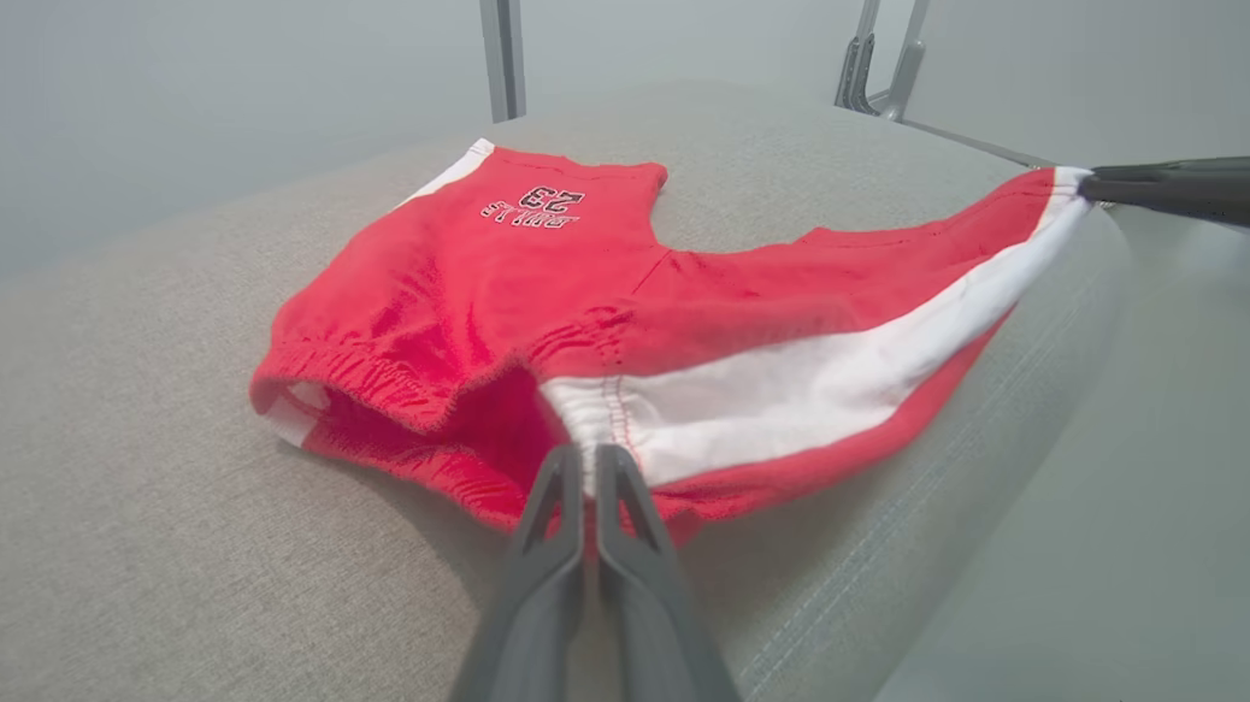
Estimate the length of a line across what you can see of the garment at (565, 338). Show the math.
True size: about 26.0 cm
Opposite edges: (274, 325), (974, 358)
Size in pixels = sqrt((974 - 274)^2 + (358 - 325)^2) = 701 px
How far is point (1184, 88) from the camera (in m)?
0.910
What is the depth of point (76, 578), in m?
0.193
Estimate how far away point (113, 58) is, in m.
0.540
